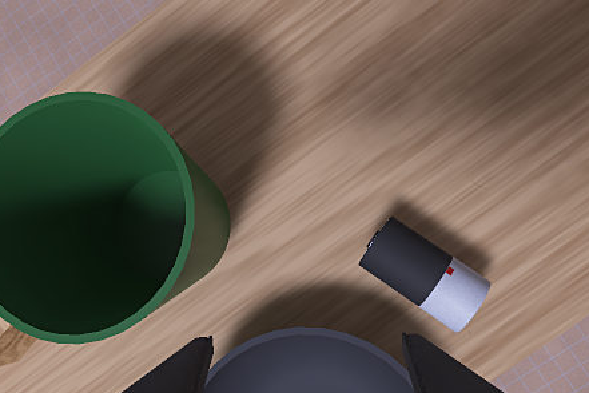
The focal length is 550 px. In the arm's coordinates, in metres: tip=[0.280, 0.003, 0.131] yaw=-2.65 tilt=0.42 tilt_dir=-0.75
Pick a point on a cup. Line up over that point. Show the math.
Cup: at (87, 218)
Where the gripper would land: (344, 298)
Offset right in the image ≈ -0.113 m
Offset up in the image ≈ 0.039 m
Image right, in the arm's axes = (cos(yaw), sin(yaw)) = (cos(-2.65), sin(-2.65)) = (-0.882, -0.472)
Image up, in the arm's axes = (-sin(yaw), cos(yaw)) = (0.472, -0.882)
Move = offset right × image right + offset up × image up = -0.113 × (-0.882, -0.472) + 0.039 × (0.472, -0.882) = (0.118, 0.019) m
Target = tip + move = (0.280, 0.003) + (0.118, 0.019) = (0.398, 0.022) m
Length of the move = √(0.118² + 0.019²) = 0.120 m
Lined up before the move (within 0.02 m)? 0.120 ≥ 0.02, so no
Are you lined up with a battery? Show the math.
Battery: at (425, 274)
Where the gripper would land: (344, 298)
Offset right in the image ≈ 0.035 m
Offset up in the image ≈ 0.012 m
Image right, in the arm's axes = (cos(yaw), sin(yaw)) = (cos(-2.65), sin(-2.65)) = (-0.882, -0.472)
Image up, in the arm's axes = (-sin(yaw), cos(yaw)) = (0.472, -0.882)
Move = offset right × image right + offset up × image up = 0.035 × (-0.882, -0.472) + 0.012 × (0.472, -0.882) = (-0.025, -0.027) m
Target = tip + move = (0.280, 0.003) + (-0.025, -0.027) = (0.255, -0.024) m
Length of the move = √((-0.025)² + (-0.027)²) = 0.037 m
Lined up (within 0.02 m)? 0.037 ≥ 0.02, so no
